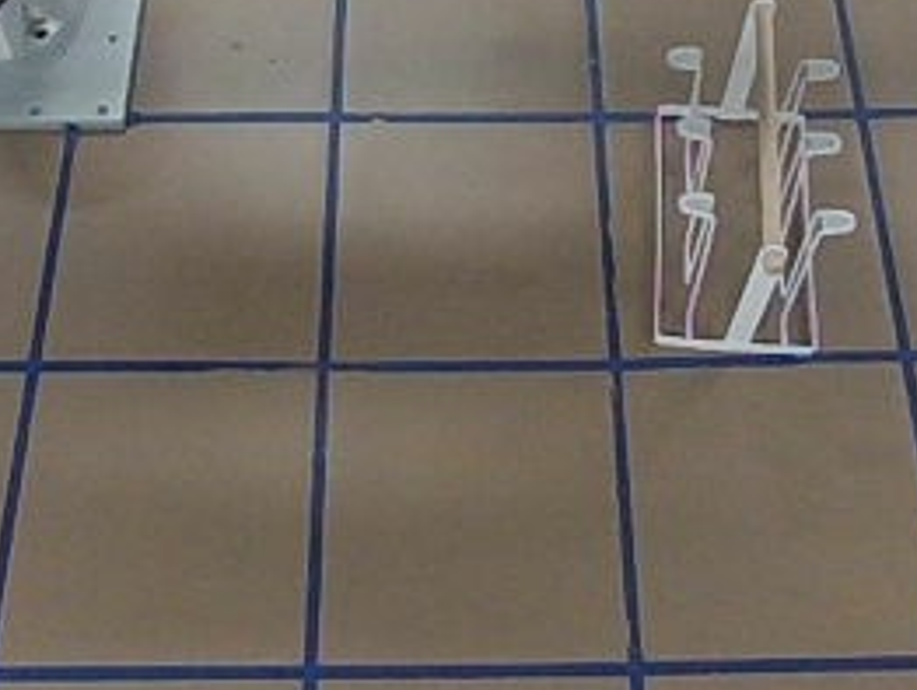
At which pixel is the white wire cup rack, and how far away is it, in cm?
(733, 218), 111.8 cm
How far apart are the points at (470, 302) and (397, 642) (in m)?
0.279
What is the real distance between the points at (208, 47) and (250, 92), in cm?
7.0
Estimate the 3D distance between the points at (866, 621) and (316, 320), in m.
0.487
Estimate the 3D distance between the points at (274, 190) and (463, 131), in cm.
17.9
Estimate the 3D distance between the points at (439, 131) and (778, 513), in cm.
43.8
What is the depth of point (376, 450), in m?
1.028
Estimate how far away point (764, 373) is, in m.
1.057
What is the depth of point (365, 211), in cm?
113.0
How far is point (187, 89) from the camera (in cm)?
119.4
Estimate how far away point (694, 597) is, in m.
0.968
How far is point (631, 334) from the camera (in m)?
1.073
